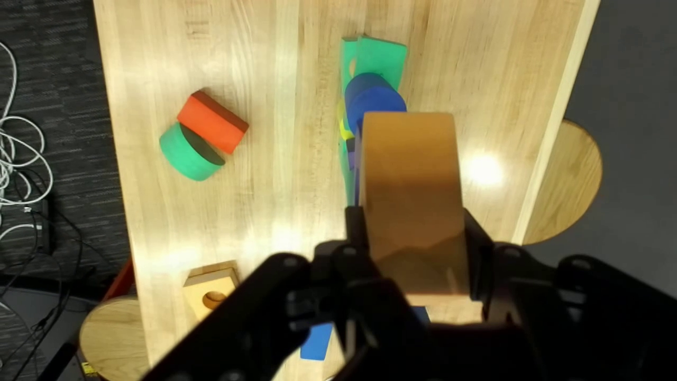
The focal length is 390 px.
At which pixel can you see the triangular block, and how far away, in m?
(410, 169), 0.158 m

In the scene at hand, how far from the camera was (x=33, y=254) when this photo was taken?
1552 millimetres

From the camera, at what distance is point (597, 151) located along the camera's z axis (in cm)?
94.7

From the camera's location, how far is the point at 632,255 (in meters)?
1.670

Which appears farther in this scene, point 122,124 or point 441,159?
point 122,124

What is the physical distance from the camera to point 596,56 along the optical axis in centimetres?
153.1

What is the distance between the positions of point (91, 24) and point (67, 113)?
326mm

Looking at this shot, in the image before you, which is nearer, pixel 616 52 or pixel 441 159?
pixel 441 159

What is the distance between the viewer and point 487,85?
50.9cm

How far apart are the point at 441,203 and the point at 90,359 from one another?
4.012ft

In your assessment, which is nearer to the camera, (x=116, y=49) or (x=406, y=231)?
(x=406, y=231)

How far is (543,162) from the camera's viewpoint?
56.3 cm

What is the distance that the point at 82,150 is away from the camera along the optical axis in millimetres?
1430

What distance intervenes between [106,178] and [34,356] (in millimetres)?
821

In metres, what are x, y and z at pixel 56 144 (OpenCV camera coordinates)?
(-1.025, -0.166, 1.412)

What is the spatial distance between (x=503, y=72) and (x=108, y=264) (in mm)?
1716

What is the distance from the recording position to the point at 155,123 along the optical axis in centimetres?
50.1

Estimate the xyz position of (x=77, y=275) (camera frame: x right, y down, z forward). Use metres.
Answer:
(-1.095, 0.359, 1.628)
